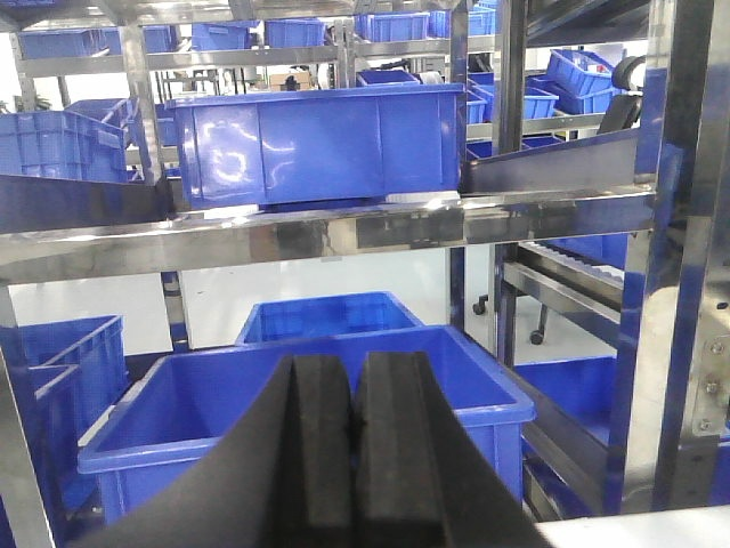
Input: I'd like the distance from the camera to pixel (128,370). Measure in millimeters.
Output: It's about 1270mm away.
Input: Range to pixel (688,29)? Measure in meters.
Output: Depth: 0.489m.
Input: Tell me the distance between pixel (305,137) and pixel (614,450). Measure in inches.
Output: The distance is about 23.1in.
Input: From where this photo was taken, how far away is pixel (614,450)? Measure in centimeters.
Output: About 62.3cm.
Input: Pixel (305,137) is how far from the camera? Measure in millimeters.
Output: The camera is 870mm from pixel (305,137).
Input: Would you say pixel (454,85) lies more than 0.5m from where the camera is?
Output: yes
